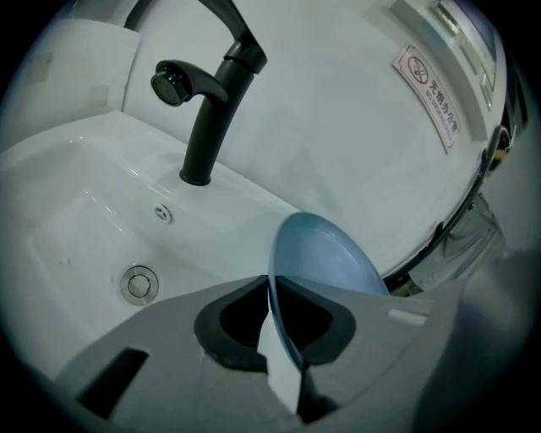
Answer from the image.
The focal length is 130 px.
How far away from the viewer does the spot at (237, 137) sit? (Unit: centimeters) 22 cm
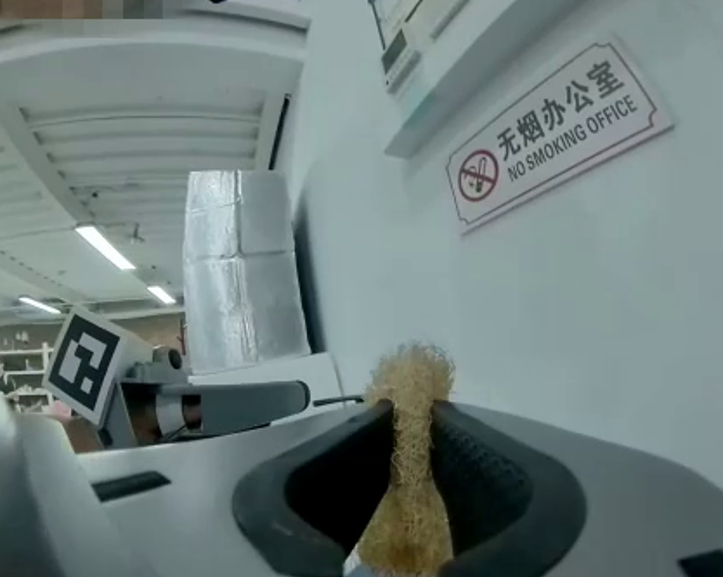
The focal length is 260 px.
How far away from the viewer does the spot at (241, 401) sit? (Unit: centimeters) 17 cm
